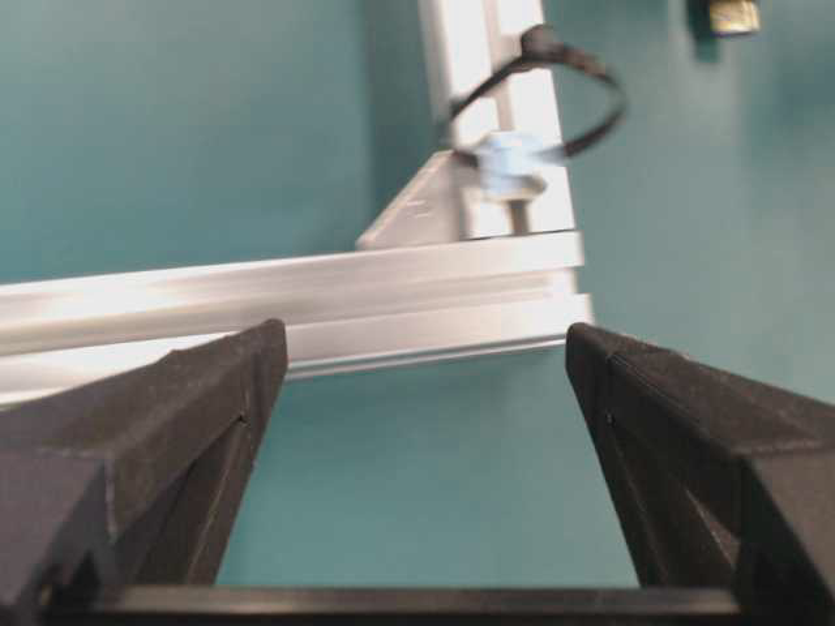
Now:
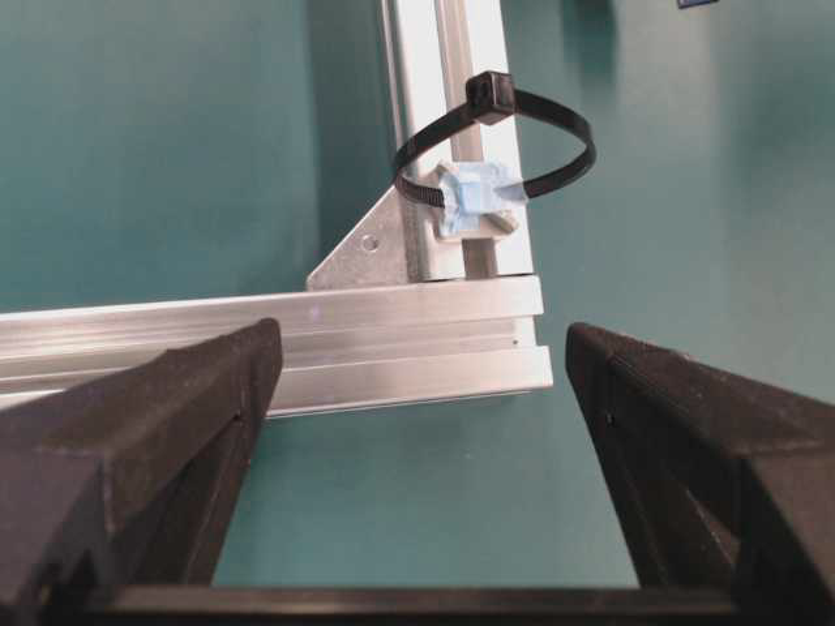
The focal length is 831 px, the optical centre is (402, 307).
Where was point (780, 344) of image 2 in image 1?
[802, 295]
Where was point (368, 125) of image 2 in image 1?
[406, 110]
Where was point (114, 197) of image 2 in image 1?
[180, 183]
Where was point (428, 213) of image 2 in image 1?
[472, 177]
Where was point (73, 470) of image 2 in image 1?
on the gripper
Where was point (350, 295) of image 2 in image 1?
[399, 254]
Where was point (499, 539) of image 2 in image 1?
[545, 482]
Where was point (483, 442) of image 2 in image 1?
[526, 393]
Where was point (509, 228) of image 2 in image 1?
[541, 187]
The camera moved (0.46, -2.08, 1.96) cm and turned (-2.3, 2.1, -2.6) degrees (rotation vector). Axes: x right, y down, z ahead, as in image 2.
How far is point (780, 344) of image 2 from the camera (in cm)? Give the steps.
In image 1: (802, 295)
Lens distortion: small
With the camera's turn undone = (802, 295) rotated by (2.3, -2.1, 2.6) degrees = (766, 279)
Parallax in y = 279 − 344 = -65 px
Pixels from centre = 279 − 307 = -28 px
Depth = (focal length × move down − pixels from centre × move ahead) ÷ parallax = (831 × (-2.08) − (-28) × 1.96) ÷ (-65) = (-1728.48 − (-54.88)) ÷ (-65) = -1673.6 ÷ (-65) = 25.7 cm
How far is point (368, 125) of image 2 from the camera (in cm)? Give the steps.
In image 1: (406, 110)
Lens distortion: small
With the camera's turn undone = (406, 110) rotated by (2.3, -2.1, 2.6) degrees = (385, 74)
Parallax in y = 74 − 125 = -51 px
Pixels from centre = 74 − 307 = -233 px
Depth = (focal length × move down − pixels from centre × move ahead) ÷ parallax = (831 × (-2.08) − (-233) × 1.96) ÷ (-51) = (-1728.48 − (-456.68)) ÷ (-51) = -1271.8 ÷ (-51) = 24.9 cm
